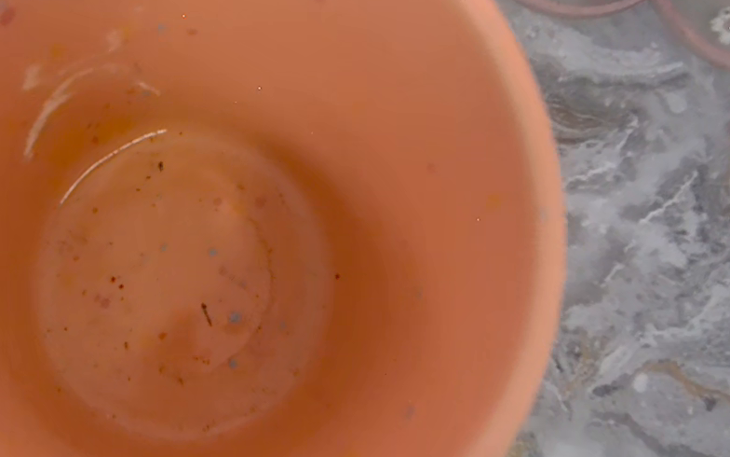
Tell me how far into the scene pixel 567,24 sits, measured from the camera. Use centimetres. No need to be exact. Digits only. 22
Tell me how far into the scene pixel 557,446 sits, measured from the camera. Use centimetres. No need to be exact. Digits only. 21
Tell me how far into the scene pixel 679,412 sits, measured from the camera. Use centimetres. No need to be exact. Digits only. 22
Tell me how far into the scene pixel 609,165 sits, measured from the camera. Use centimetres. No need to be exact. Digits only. 22
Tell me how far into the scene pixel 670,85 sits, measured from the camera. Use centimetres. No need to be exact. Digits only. 23
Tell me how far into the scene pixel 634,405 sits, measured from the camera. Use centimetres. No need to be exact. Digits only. 22
